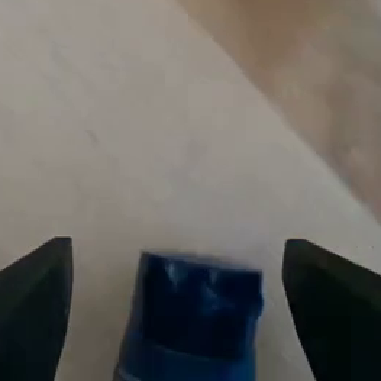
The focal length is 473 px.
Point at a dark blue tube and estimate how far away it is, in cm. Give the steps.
Pixel: (184, 342)
Endpoints: (121, 347), (255, 356)
Size in pixels = √((255 - 121)² + (356 - 347)²) = 134 px
Real size ≈ 2.9 cm
Depth = focal length × real size / size in pixels = 473 × 2.9 / 134 = 10.2 cm
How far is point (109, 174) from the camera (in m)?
0.129
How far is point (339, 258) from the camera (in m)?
0.094
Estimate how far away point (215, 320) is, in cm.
9.6
